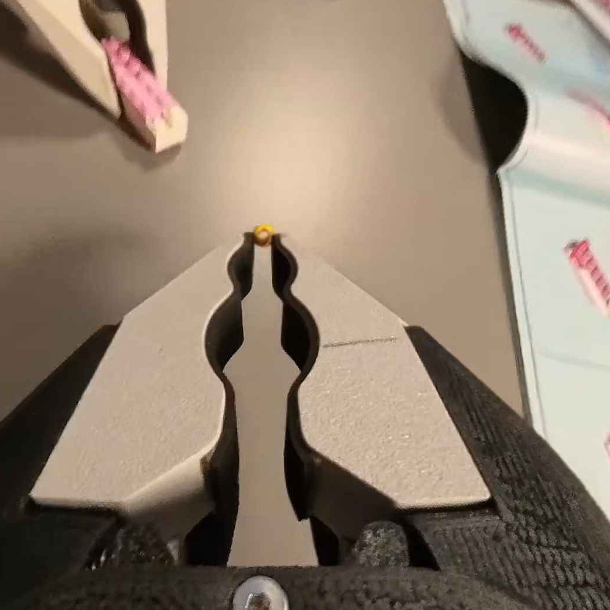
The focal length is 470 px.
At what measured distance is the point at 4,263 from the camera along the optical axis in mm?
166

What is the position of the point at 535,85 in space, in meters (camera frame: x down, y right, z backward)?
(-0.118, 0.120, -0.256)

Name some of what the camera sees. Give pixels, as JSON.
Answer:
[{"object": "tiny yellow round stud", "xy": [263, 235]}]

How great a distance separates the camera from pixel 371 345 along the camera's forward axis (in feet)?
0.305

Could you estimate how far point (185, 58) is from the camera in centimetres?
23.2

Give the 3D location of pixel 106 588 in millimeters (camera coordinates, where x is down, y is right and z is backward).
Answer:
(31, -22, -52)

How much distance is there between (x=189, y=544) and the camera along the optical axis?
5.93 inches

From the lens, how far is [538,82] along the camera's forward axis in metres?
0.262

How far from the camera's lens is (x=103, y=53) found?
18.3 centimetres

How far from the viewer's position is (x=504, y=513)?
67mm

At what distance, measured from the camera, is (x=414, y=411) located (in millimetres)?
80
